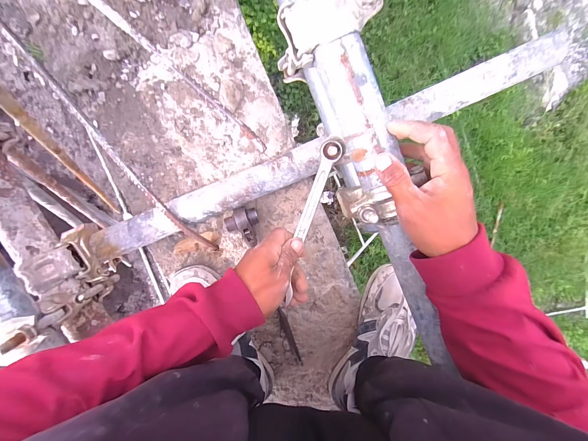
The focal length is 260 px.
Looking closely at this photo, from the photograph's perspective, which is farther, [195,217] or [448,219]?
[195,217]

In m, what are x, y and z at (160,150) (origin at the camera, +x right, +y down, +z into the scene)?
(-0.211, -0.111, 0.419)

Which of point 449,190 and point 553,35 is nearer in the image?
point 449,190

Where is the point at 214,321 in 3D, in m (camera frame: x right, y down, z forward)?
(-0.069, 0.088, 0.231)

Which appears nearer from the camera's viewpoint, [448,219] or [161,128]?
[448,219]

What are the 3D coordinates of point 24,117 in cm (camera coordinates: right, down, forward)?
(-104.6, -40.0, 103.1)

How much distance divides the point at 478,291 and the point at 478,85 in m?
0.313

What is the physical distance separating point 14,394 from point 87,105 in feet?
1.326

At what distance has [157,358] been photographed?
0.214 metres

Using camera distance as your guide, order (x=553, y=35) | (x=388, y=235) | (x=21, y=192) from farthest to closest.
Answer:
1. (x=553, y=35)
2. (x=21, y=192)
3. (x=388, y=235)

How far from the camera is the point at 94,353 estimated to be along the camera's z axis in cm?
20.2

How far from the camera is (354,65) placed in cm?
23.7

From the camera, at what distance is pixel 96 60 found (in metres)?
0.392

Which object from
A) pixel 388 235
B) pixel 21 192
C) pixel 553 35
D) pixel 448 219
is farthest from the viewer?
pixel 553 35

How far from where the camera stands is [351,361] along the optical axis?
433 millimetres

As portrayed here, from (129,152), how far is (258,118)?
21.0 cm

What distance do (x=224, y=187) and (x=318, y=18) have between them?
9.44 inches

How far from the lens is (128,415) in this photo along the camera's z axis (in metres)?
0.145

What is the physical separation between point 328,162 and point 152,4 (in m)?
0.357

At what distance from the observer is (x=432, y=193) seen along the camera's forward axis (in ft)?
0.739

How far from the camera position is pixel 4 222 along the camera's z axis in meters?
0.312

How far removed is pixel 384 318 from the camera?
41.9 centimetres

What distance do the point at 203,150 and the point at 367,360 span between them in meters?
0.406
